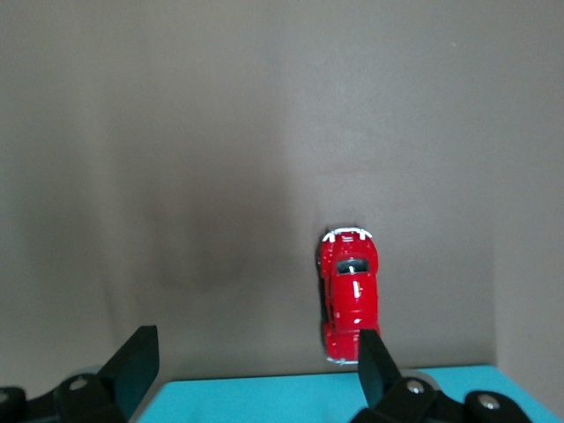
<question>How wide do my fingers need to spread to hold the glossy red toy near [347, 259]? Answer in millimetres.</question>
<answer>roughly 40 millimetres</answer>
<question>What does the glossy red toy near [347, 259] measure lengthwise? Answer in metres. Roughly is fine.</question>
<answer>Looks like 0.11 metres.</answer>
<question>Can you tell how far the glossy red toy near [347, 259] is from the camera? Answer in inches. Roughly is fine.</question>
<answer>Roughly 10 inches from the viewpoint.</answer>
